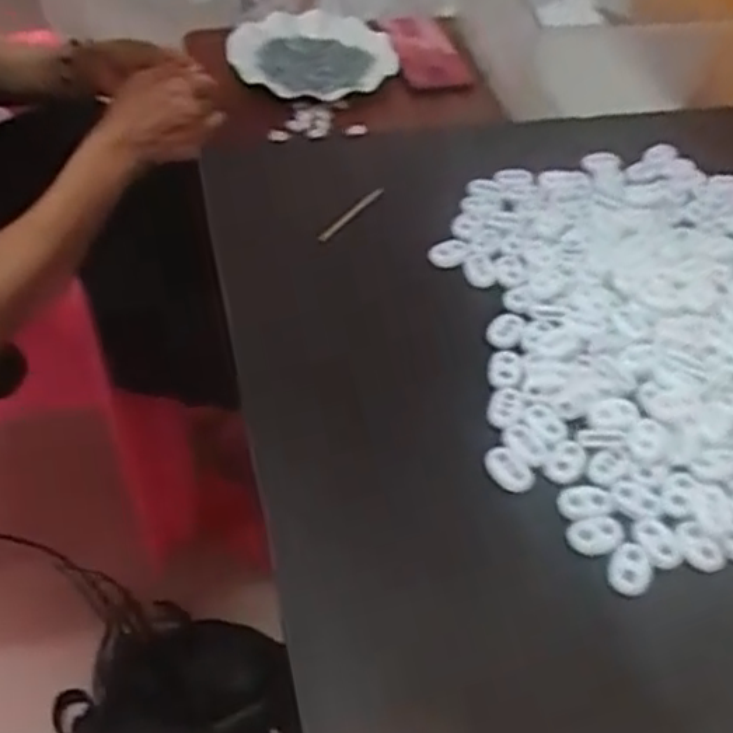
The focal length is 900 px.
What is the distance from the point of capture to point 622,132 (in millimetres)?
595

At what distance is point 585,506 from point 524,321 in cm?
10.9

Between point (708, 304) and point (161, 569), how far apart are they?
2.791ft

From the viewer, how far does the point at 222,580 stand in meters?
1.138

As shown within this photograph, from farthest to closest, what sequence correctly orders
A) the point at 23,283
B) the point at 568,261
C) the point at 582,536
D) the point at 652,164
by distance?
1. the point at 23,283
2. the point at 652,164
3. the point at 568,261
4. the point at 582,536

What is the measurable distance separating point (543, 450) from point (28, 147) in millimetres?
927

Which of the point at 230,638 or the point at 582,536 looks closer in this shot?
the point at 582,536

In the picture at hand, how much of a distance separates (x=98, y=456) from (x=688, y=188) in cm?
70.7

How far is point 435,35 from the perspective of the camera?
1.087 meters

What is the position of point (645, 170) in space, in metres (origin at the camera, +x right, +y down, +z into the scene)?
(0.169, -0.119, 0.548)

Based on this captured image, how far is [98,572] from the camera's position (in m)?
1.101

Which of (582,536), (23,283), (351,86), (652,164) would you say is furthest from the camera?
(351,86)

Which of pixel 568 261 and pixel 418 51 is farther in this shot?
pixel 418 51

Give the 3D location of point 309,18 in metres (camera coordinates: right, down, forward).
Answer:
(-0.072, -0.437, 1.125)

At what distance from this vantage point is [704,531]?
1.230 ft

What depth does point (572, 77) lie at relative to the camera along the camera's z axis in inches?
35.47

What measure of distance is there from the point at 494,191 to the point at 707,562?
245mm

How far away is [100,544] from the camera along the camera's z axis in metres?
1.095

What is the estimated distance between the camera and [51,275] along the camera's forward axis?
2.463 ft

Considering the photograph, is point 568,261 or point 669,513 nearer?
point 669,513

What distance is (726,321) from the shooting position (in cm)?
45.3

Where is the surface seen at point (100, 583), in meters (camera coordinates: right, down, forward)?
(-0.326, 0.266, 1.105)

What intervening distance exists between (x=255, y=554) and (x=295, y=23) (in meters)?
0.661
